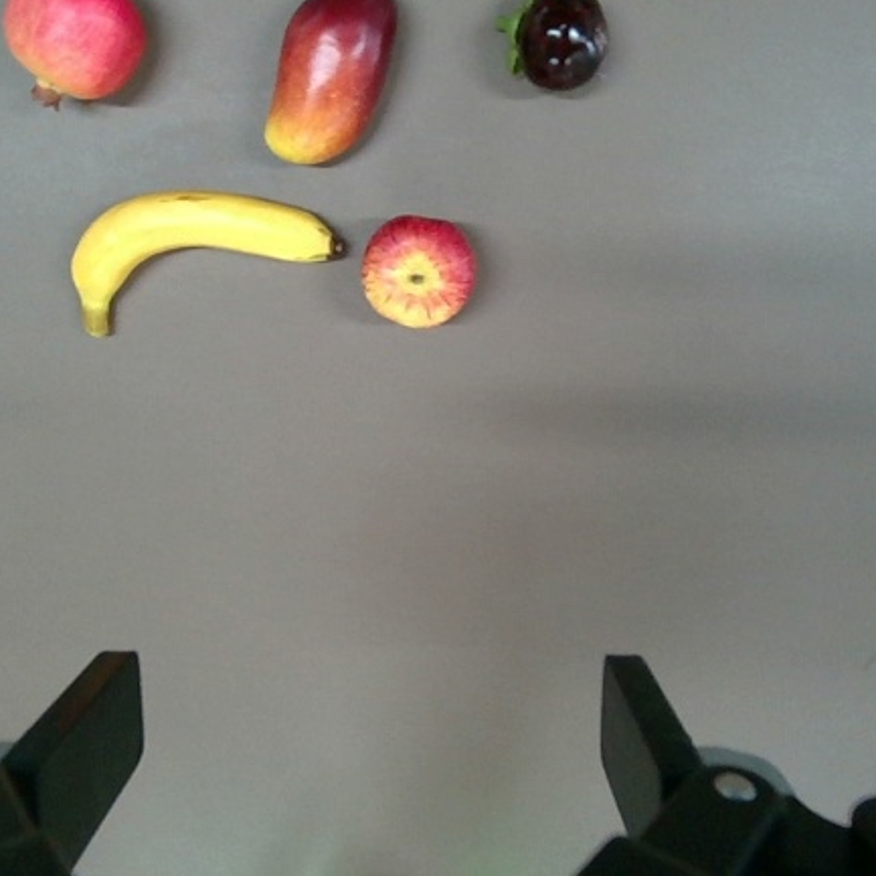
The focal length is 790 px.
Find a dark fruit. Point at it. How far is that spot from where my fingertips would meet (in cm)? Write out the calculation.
Where the fingertips would meet: pixel (372, 695), depth ≈ 16.4 cm
Dark fruit: pixel (557, 35), depth ≈ 47.1 cm
Ahead = object depth - fingertip depth = 47.1 - 16.4 = 30.7 cm
Right of the fingertips ≈ 9.3 cm
Down from the fingertips ≈ -28.2 cm
Total distance = √(ahead² + right² + down²) = √(30.7² + 9.3² + (-28.2)²) = 42.7 cm
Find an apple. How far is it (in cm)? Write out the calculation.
Position in the image: (417, 264)
Edge pixels: (361, 271), (474, 271)
Apparent span = 474 - 361 = 113 px
True span ≈ 7.2 cm
Depth = focal length · true span / apparent span = 790 · 7.2 / 113 = 50.3 cm
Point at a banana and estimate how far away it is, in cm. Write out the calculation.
Position in the image: (156, 223)
Edge pixels: (73, 282), (294, 207)
Apparent span = √((294 - 73)² + (282 - 207)²) = 233 px
True span ≈ 16.3 cm
Depth = focal length · true span / apparent span = 790 · 16.3 / 233 = 55.3 cm
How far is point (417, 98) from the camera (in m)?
0.530
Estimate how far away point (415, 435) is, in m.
0.590
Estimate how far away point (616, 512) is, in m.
0.602
